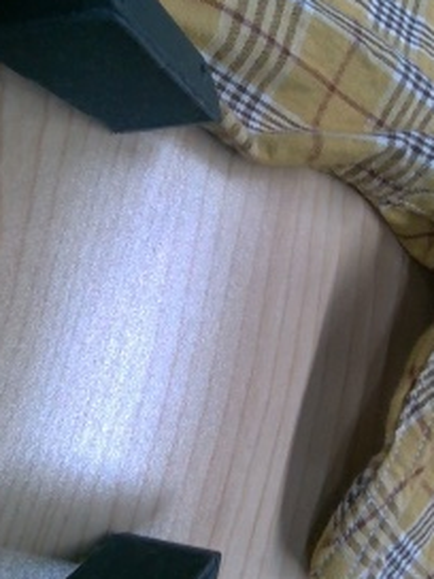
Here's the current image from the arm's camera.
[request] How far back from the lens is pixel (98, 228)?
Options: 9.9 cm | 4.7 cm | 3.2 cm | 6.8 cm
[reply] 9.9 cm
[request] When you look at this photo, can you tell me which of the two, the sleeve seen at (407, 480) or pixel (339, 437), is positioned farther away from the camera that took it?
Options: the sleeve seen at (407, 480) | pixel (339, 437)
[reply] pixel (339, 437)
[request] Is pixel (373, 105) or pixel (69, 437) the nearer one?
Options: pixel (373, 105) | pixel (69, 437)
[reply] pixel (69, 437)
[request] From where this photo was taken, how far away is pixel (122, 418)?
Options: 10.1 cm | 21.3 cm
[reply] 10.1 cm
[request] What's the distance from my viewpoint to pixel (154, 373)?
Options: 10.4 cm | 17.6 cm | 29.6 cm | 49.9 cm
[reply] 10.4 cm
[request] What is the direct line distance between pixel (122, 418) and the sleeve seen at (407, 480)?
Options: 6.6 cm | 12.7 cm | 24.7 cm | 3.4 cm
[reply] 6.6 cm
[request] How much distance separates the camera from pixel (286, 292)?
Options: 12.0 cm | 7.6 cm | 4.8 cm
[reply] 12.0 cm
